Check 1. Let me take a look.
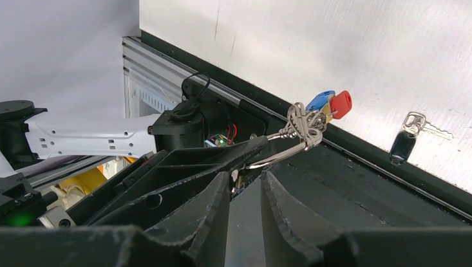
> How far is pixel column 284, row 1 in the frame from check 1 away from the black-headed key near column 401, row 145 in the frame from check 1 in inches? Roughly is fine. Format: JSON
{"value_in": 10}
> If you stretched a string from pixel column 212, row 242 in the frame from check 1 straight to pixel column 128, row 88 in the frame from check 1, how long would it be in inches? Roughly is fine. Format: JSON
{"value_in": 27}
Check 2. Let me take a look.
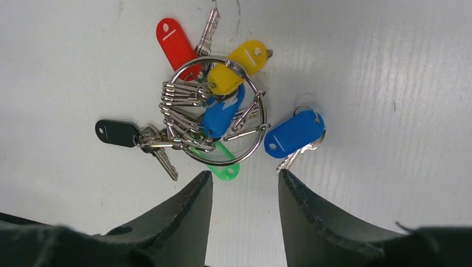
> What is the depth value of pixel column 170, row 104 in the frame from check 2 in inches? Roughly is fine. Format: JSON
{"value_in": 9}
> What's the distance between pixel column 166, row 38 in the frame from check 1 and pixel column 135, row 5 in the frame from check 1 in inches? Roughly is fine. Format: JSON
{"value_in": 6}
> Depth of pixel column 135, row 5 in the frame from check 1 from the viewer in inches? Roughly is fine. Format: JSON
{"value_in": 25}
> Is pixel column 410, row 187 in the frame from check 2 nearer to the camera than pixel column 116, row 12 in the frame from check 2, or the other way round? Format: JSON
{"value": "pixel column 410, row 187 in the frame from check 2"}
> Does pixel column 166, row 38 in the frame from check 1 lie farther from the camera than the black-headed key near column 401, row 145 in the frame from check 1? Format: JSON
{"value": true}
